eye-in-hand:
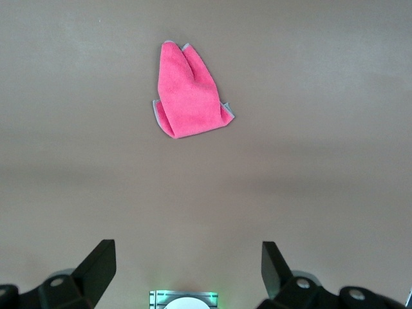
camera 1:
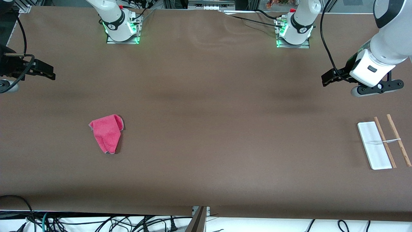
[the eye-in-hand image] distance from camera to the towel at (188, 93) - 53 cm
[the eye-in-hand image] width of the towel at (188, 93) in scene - 15 cm
